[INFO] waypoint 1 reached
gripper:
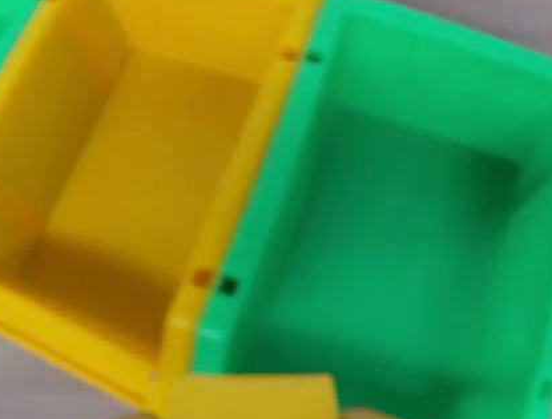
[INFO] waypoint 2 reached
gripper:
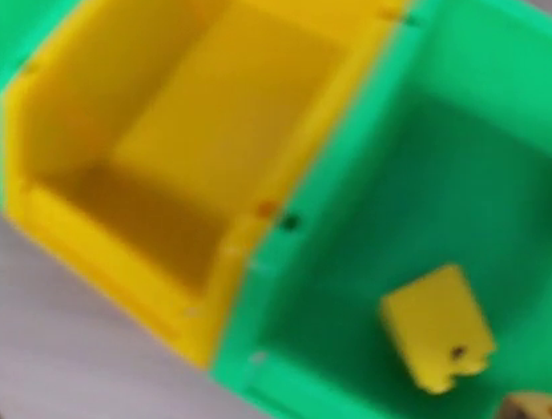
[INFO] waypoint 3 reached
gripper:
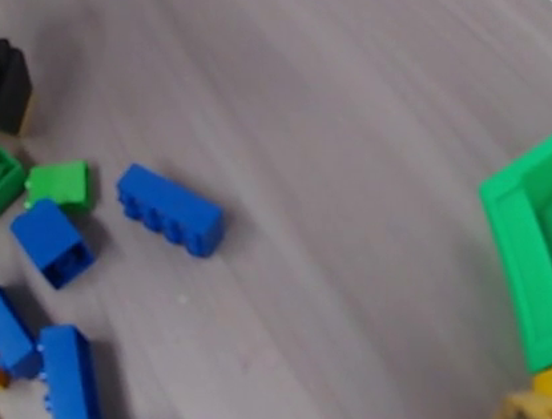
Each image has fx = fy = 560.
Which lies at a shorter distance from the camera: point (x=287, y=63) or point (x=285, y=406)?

point (x=285, y=406)

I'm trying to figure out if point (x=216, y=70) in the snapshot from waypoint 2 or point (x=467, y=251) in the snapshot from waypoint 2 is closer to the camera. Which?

point (x=467, y=251) in the snapshot from waypoint 2

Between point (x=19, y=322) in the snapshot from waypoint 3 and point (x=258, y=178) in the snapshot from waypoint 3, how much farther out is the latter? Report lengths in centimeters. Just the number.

8

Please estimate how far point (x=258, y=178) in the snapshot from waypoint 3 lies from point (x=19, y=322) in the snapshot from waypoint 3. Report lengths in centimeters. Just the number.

17

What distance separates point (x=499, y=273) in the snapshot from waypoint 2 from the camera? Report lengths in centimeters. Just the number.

23

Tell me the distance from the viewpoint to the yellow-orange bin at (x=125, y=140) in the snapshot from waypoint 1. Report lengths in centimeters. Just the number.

28

